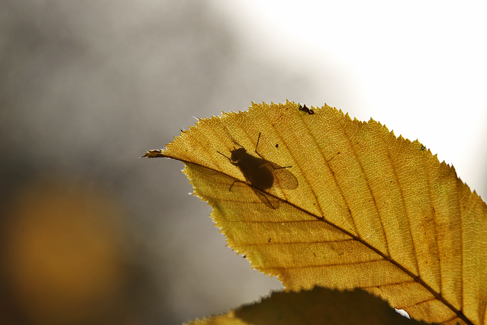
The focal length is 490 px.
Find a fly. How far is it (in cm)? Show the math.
Location: (261, 173)
Endpoints: (217, 151), (292, 189)
Size in pixels = √((292 − 217)² + (189 − 151)²) = 84 px
Actual size ≈ 1.1 cm
Distance from the camera = focal length × actual size / size in pixels = 490 × 1.1 / 84 = 6.4 cm
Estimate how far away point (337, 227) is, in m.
0.058
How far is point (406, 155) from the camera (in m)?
0.057
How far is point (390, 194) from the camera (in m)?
0.057
